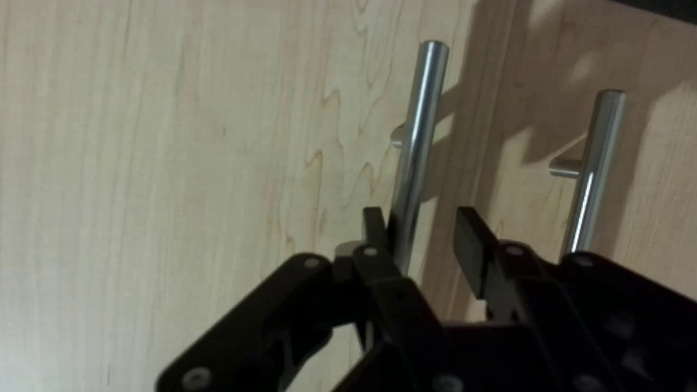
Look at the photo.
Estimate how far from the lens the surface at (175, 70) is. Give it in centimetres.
The surface at (175, 70) sits 16.9 cm from the camera.
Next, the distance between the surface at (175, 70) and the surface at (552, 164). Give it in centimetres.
A straight line from the surface at (175, 70) to the surface at (552, 164) would be 19.0 cm long.
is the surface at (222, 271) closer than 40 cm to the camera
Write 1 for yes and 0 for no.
1
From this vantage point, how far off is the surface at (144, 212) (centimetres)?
In camera coordinates, the surface at (144, 212) has a depth of 17.5 cm.
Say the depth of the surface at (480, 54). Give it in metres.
From where the picture was taken, the surface at (480, 54) is about 0.194 m away.
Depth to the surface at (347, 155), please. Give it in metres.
The estimated depth of the surface at (347, 155) from the camera is 0.186 m.
